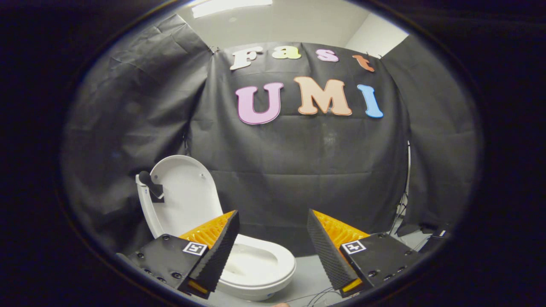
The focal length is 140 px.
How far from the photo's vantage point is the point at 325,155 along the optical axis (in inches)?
27.06

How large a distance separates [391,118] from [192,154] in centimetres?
129.7

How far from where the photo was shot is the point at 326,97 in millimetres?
700

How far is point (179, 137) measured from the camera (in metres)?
0.704

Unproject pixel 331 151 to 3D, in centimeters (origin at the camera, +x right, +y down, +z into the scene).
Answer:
(28.1, -4.5, 68.5)

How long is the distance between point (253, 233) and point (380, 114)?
112.9 cm

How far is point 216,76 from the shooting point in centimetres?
78.0

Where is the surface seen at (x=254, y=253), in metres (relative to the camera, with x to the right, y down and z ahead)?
(-0.091, 0.442, 0.438)

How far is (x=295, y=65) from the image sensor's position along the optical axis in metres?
0.721

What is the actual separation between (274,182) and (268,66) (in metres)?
0.847

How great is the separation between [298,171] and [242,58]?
3.304ft

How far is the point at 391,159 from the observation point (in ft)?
2.088

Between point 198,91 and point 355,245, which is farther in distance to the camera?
point 198,91

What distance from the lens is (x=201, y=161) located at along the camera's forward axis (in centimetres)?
75.7

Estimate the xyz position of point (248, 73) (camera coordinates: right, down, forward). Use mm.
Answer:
(-196, -658, 756)

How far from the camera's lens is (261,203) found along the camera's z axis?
2.300 ft

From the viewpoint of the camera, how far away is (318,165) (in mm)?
687

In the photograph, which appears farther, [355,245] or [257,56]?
[257,56]

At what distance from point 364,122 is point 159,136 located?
45.13 inches

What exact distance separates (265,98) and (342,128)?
0.476m

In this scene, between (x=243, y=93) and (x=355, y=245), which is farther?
(x=243, y=93)

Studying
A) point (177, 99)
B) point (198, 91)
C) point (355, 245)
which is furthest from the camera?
point (198, 91)

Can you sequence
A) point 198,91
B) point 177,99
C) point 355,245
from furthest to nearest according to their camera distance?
point 198,91 → point 177,99 → point 355,245
